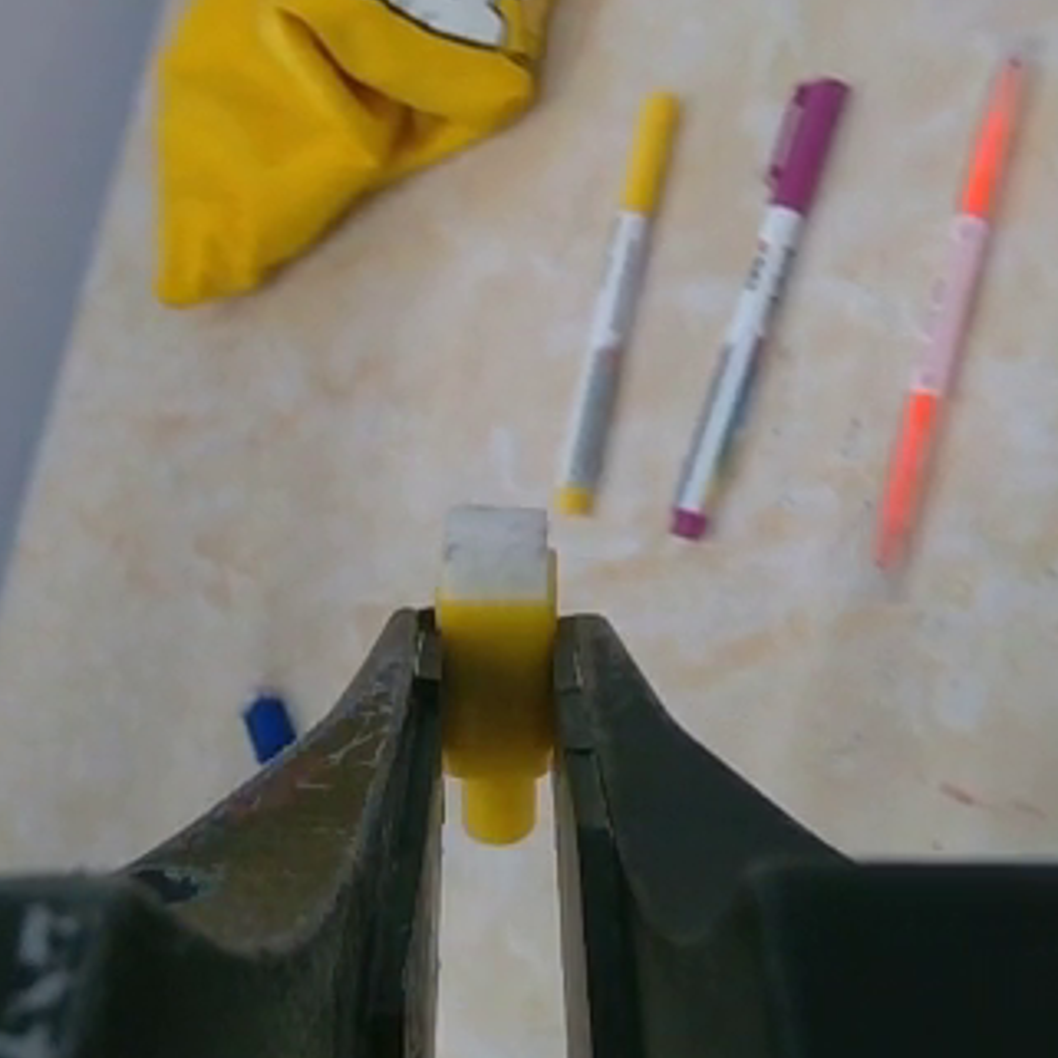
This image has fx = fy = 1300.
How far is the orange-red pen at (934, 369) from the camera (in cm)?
34.7
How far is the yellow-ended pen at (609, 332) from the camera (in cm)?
42.7
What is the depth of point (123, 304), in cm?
67.5
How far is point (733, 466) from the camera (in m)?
0.372
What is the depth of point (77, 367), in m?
0.692
